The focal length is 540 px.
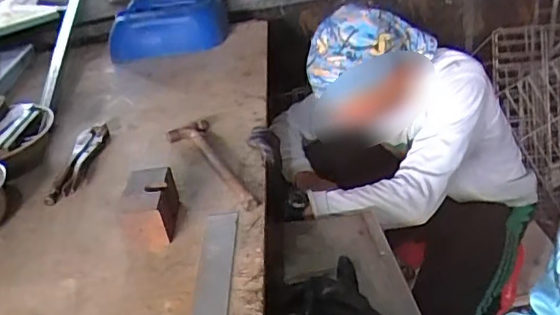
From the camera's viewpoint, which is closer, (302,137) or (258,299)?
(258,299)

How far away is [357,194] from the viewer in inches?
38.52

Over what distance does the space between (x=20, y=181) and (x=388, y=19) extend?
72.0 centimetres

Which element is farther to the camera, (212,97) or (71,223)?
(212,97)

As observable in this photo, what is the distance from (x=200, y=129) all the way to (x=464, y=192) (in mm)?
624

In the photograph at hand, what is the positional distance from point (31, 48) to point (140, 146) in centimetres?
63.4

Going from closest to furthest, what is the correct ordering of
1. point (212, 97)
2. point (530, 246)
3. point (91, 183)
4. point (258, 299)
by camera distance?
1. point (258, 299)
2. point (91, 183)
3. point (212, 97)
4. point (530, 246)

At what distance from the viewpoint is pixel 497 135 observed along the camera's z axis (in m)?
1.20

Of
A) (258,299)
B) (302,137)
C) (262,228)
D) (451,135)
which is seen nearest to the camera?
(258,299)

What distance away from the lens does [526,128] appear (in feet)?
5.57

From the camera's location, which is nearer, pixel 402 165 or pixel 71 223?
pixel 71 223

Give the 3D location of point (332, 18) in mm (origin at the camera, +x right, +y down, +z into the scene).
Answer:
(97, -256, 995)

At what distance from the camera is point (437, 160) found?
100.2 cm

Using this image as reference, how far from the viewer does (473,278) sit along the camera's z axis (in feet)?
3.73

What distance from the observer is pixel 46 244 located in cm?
78.9

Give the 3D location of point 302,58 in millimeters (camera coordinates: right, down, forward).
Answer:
(71, -317, 1732)

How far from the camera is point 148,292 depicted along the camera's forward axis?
679 mm

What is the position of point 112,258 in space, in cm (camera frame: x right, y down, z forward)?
(-23.2, 14.0, 75.1)

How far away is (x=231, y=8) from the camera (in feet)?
5.08

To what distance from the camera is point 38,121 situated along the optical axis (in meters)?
1.03

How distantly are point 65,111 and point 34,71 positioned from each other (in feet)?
1.15

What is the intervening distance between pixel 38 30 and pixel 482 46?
1.29 m

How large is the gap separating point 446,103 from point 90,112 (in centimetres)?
72.1
